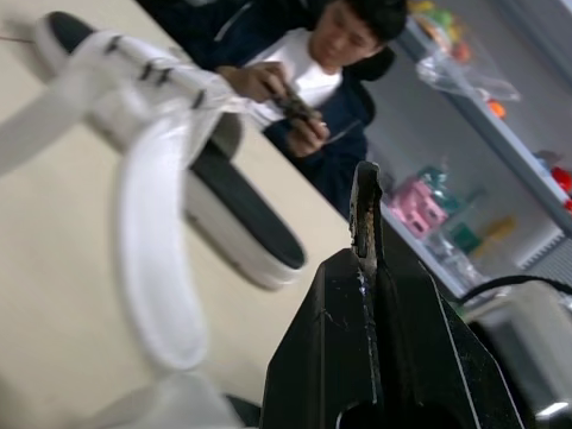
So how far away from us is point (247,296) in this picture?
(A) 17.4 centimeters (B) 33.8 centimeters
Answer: B
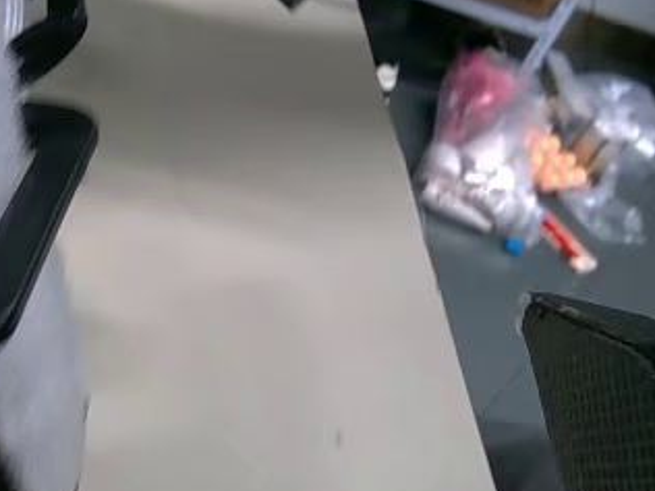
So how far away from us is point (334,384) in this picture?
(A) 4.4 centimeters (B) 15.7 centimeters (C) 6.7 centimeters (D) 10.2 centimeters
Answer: B
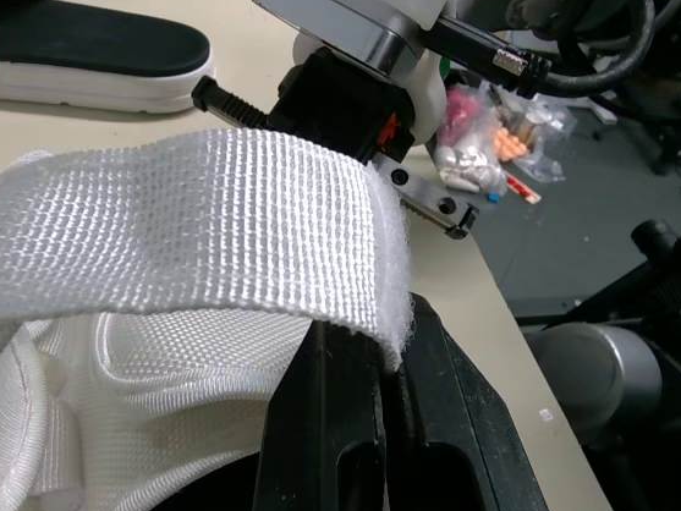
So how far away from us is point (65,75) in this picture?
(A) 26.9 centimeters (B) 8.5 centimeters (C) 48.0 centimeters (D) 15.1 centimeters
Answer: A
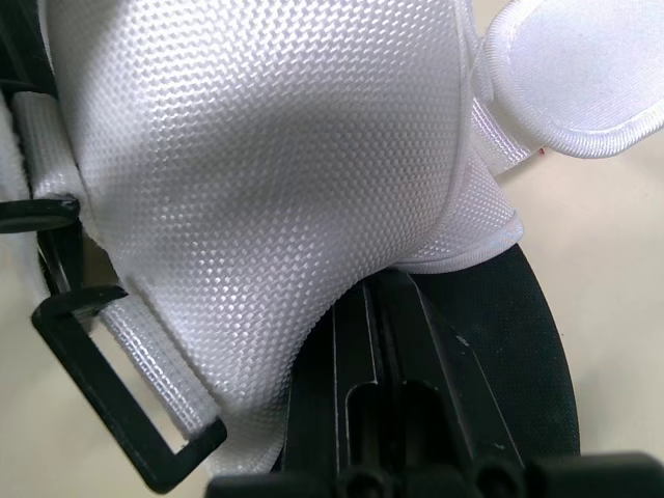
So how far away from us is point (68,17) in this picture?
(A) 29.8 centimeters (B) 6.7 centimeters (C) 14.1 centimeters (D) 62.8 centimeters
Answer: B
